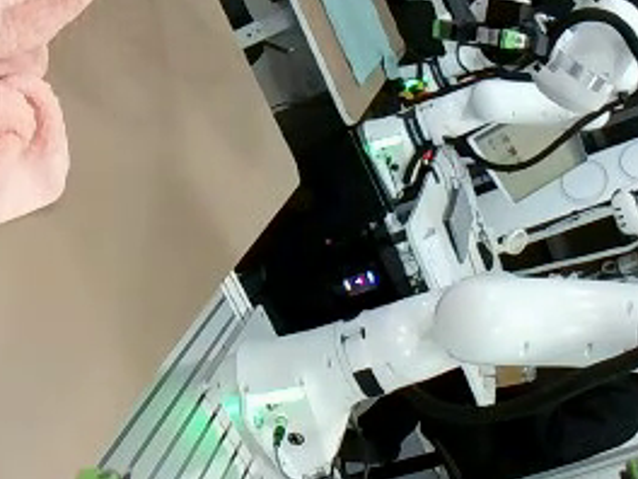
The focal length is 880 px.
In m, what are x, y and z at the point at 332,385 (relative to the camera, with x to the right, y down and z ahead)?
(0.016, 0.187, 1.114)

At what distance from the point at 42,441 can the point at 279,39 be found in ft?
5.59

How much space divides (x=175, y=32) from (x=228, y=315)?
0.41 metres

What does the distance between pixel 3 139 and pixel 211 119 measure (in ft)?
1.47

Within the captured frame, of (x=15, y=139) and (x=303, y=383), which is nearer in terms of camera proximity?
(x=15, y=139)

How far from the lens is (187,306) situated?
0.83 meters

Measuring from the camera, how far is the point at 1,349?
22.68 inches

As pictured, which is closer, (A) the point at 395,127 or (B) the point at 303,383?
(B) the point at 303,383

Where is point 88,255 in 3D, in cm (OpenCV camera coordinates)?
(-19.3, 1.3, 71.6)

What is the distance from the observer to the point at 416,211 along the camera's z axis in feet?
7.45

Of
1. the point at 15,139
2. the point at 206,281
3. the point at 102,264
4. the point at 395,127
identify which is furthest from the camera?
the point at 395,127

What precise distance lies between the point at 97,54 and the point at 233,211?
0.26 meters

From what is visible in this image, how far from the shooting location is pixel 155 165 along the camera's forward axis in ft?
2.86

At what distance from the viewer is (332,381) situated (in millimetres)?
1110

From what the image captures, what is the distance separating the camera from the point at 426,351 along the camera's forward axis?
3.545 ft

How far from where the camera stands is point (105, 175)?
0.78 metres

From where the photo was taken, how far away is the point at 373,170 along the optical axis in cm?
211.7

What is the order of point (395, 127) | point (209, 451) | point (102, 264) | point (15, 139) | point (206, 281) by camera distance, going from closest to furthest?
1. point (15, 139)
2. point (102, 264)
3. point (206, 281)
4. point (209, 451)
5. point (395, 127)

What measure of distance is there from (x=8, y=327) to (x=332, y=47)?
63.79 inches

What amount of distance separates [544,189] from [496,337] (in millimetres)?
2478

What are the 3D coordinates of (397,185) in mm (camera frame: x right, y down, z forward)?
(196, -136, 2190)

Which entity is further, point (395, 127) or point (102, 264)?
point (395, 127)

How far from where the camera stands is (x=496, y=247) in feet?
10.07
